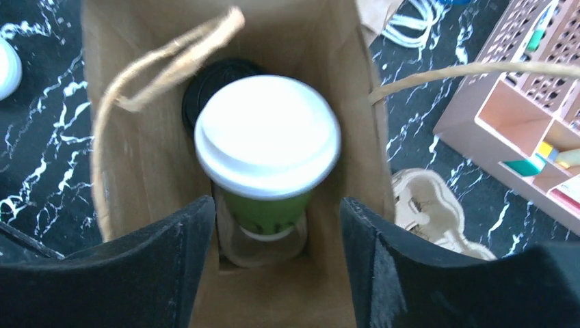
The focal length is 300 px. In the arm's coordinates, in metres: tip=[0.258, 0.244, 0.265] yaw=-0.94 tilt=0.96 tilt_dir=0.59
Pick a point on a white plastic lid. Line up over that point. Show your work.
White plastic lid: at (267, 134)
Going straight down, the gripper lands at: (270, 196)
Offset right in the image ≈ -0.004 m
Offset up in the image ≈ 0.037 m
Image right, in the arm's axes = (cos(yaw), sin(yaw)) = (cos(-0.94), sin(-0.94)) = (0.590, -0.808)
Image up, in the arm's axes = (-sin(yaw), cos(yaw)) = (0.808, 0.590)
Move = offset right * image right + offset up * image up = -0.004 * (0.590, -0.808) + 0.037 * (0.808, 0.590) = (0.028, 0.025) m
New position = tip + move = (0.258, 0.244) + (0.028, 0.025) = (0.286, 0.269) m
Length of the move = sqrt(0.028^2 + 0.025^2) = 0.038 m
Already lined up (within 0.02 m)? 0.038 >= 0.02, so no
